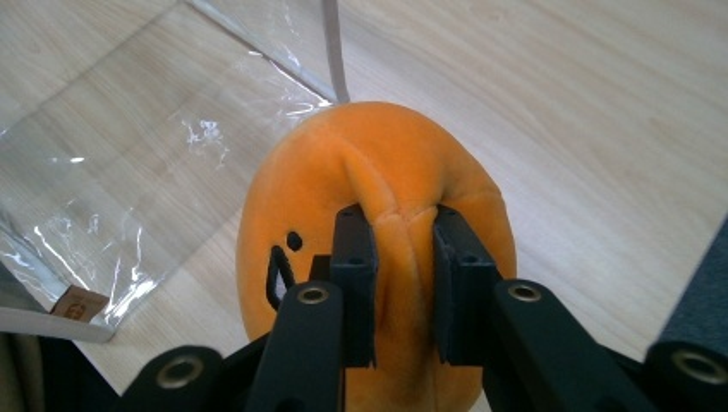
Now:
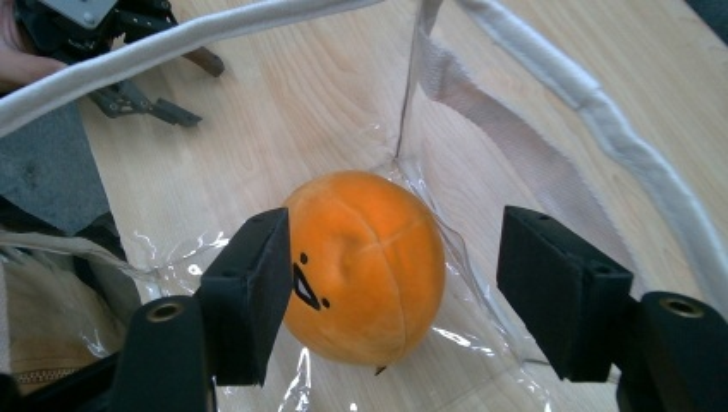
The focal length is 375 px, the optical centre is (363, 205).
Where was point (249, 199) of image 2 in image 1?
[45, 76]
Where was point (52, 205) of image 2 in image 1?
out of view
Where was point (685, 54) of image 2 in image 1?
out of view
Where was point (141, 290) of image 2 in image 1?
out of view
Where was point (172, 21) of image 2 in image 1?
out of view
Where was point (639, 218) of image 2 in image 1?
out of view
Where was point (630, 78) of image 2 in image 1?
out of view
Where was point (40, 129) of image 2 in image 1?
out of view
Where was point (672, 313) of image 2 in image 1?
on the gripper
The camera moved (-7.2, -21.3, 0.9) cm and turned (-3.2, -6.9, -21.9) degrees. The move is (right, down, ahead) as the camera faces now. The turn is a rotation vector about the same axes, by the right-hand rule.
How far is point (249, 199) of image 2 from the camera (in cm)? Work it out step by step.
Match in image 1: (45, 76)
Lens distortion: small
Corrected for the turn = (45, 76) rotated by (3.2, 6.9, 21.9) degrees = (176, -33)
Disparity in y = -33 - 199 = -232 px
Pixels from centre = -33 - 205 = -238 px
Depth = (focal length * move down - pixels from centre * move ahead) / disparity = (375 * (-21.3) - (-238) * 0.9) / (-232) = (-7987.5 - (-214.2)) / (-232) = -7773.3 / (-232) = 33.5 cm
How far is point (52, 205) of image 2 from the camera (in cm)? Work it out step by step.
Match in image 1: out of view, so can't triangulate
Estimated depth ~ 100.2 cm
